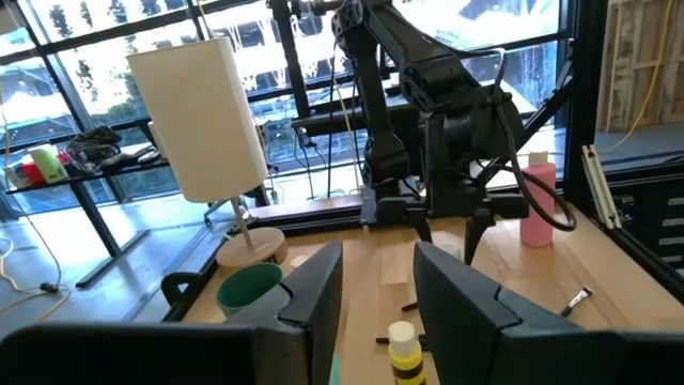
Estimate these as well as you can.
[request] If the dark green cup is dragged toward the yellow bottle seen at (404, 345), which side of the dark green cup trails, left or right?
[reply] Left.
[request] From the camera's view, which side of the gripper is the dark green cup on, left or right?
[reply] Left.
